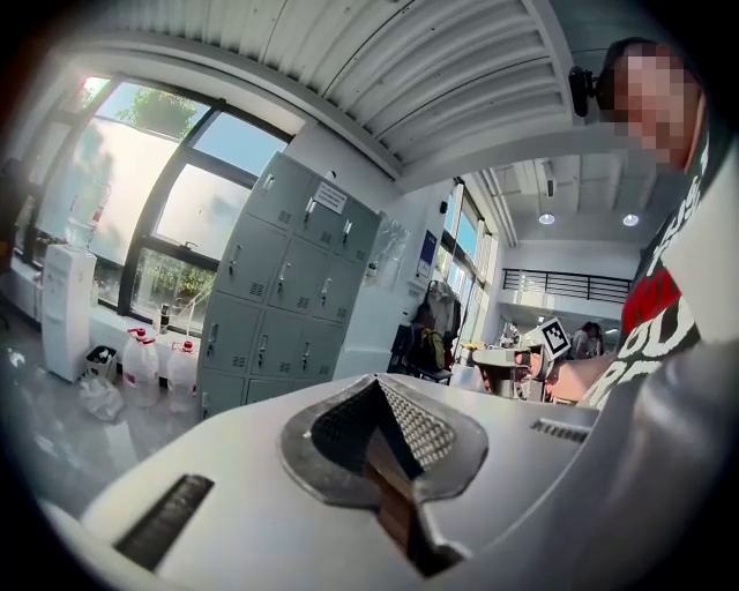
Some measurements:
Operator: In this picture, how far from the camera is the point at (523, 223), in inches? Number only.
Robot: 185.4
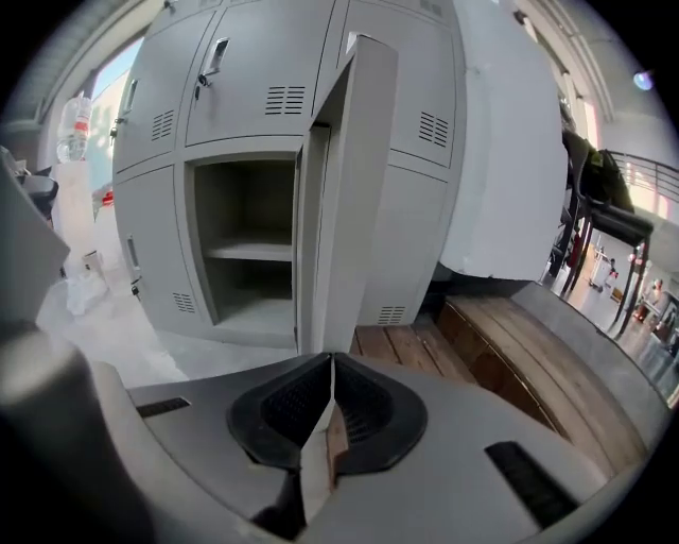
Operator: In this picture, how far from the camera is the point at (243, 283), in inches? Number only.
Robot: 22.5
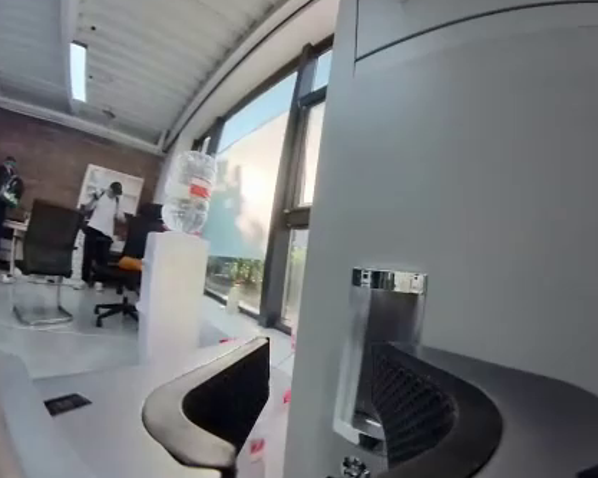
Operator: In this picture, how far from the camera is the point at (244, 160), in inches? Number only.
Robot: 77.2
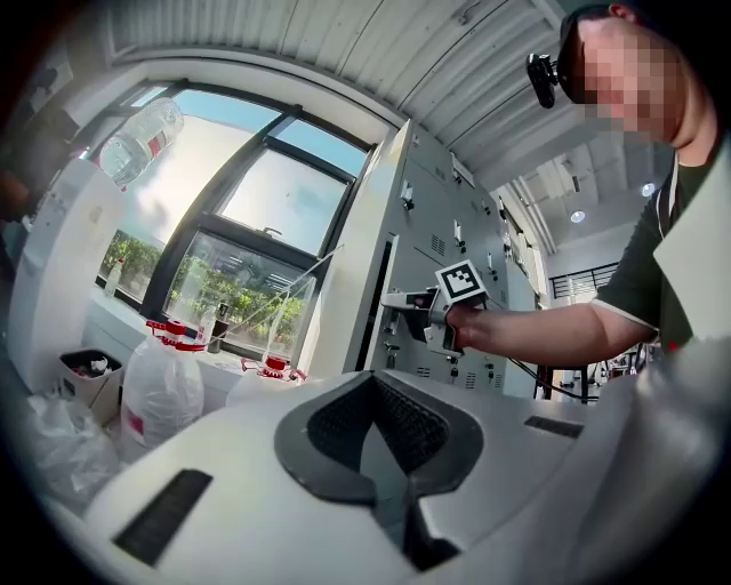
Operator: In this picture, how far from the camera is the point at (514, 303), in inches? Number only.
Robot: 34.2
